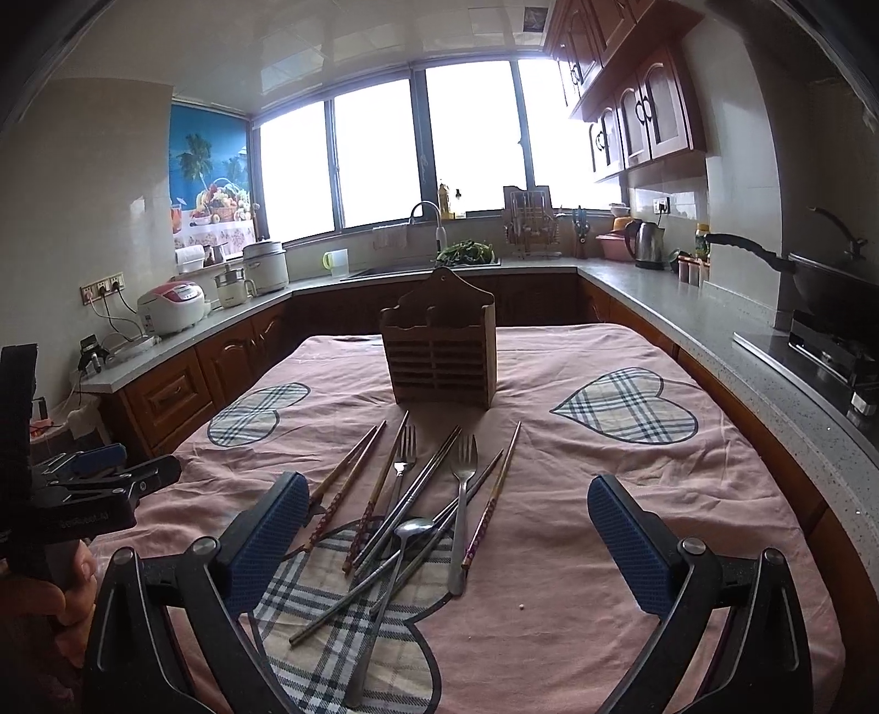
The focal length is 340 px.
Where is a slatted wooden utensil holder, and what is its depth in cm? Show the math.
Position in the image: (440, 348)
Endpoints: (438, 268), (438, 401)
Apparent span = 401 - 268 = 133 px
True span ~ 18.9 cm
Depth = focal length * true span / apparent span = 340 * 18.9 / 133 = 48.3 cm
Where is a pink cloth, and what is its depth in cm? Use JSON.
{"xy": [556, 653], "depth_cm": 15.5}
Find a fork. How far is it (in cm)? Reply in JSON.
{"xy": [465, 459], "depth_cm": 35.8}
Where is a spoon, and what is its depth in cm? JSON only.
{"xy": [413, 526], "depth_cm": 27.3}
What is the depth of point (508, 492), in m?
0.304
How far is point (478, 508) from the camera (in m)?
0.289
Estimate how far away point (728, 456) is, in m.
0.275
